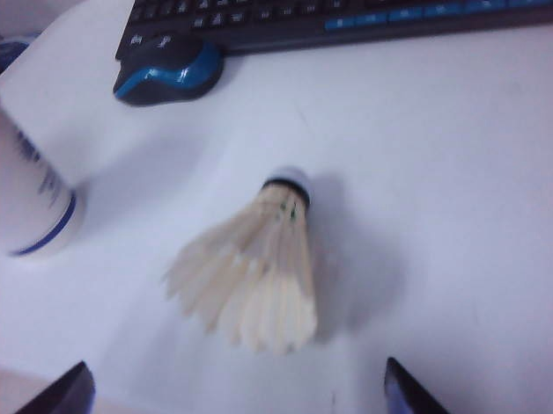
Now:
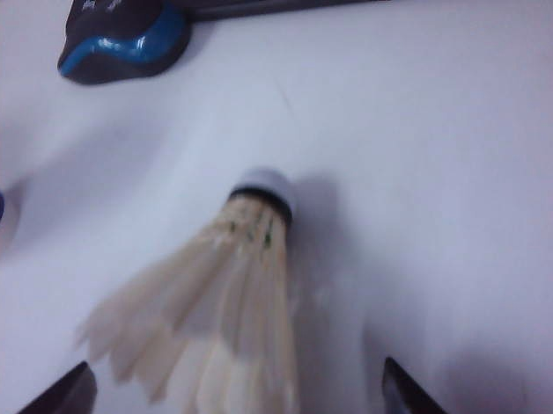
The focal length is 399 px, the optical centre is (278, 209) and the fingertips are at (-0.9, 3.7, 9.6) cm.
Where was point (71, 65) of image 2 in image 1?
[126, 90]
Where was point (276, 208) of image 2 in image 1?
[299, 194]
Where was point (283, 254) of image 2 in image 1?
[304, 225]
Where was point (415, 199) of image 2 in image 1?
[403, 188]
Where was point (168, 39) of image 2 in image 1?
[207, 69]
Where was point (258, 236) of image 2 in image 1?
[286, 211]
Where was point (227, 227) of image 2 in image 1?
[264, 204]
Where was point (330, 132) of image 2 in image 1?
[338, 140]
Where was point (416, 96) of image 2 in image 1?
[406, 114]
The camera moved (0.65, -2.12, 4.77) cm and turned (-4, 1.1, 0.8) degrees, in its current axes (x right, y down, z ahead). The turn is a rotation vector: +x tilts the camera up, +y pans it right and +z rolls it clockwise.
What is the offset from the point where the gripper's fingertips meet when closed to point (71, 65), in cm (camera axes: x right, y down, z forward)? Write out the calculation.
In image 1: (126, 90)
Lens distortion: small
Corrected for the turn = (126, 90) rotated by (4, -1.1, -0.8) degrees = (112, 60)
Parallax in x = 112 - 71 = 41 px
Pixels from centre = 112 - 278 = -166 px
Depth = (focal length · move right - pixels from centre · move ahead) / parallax = (399 · 0.65 - (-166) · 4.77) / 41 = (259.35 - (-791.82)) / 41 = 1051.17 / 41 = 25.6 cm
Right of the camera ≈ -13.1 cm
Down from the camera ≈ -9.2 cm
From the fingertips = (right, down, depth) - fingertips = (-13.1, -9.2, 25.6) - (-0.9, 3.7, 9.6) = (-12.2, -12.9, 16.0) cm
Between the fingers? no
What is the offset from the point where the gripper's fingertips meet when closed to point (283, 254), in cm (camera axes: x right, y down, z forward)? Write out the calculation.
In image 1: (304, 225)
Lens distortion: small
Corrected for the turn = (304, 225) rotated by (4, -1.1, -0.8) degrees = (296, 197)
Parallax in y = 197 - 254 = -57 px
Pixels from centre = 197 - 209 = -12 px
Depth = (focal length · move down - pixels from centre · move ahead) / parallax = (399 · (-2.12) - (-12) · 4.77) / (-57) = (-845.88 - (-57.24)) / (-57) = -788.64 / (-57) = 13.8 cm
Right of the camera = (x - centre x) · depth / focal length = (283 - 278) · 13.8 / 399 = 0.2 cm
Down from the camera = (y - centre y) · depth / focal length = (254 - 209) · 13.8 / 399 = 1.6 cm
From the fingertips = (right, down, depth) - fingertips = (0.2, 1.6, 13.8) - (-0.9, 3.7, 9.6) = (1.1, -2.1, 4.2) cm
Between the fingers? no
